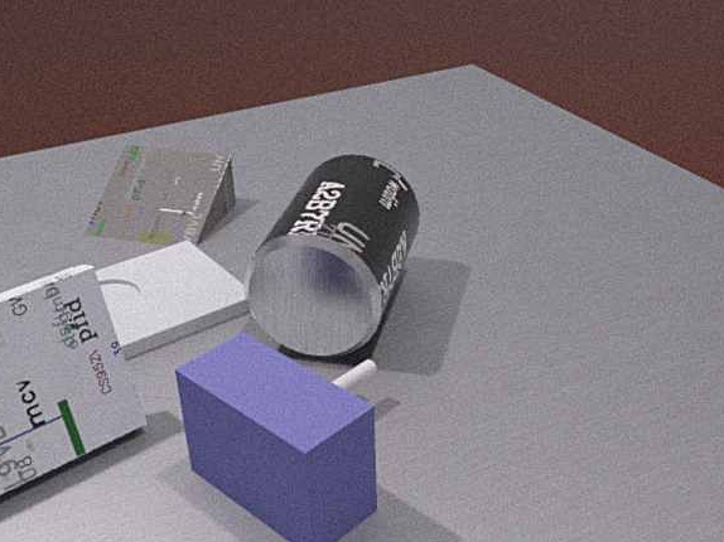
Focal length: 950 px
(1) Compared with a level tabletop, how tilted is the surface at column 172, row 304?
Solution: approximately 0 degrees
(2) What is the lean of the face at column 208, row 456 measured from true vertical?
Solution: approximately 0 degrees
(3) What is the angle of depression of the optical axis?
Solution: approximately 30 degrees
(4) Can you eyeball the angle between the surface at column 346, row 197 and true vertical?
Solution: approximately 78 degrees
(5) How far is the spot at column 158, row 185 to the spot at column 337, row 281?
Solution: approximately 225 millimeters
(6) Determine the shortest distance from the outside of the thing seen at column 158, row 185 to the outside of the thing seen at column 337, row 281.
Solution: approximately 79 millimeters
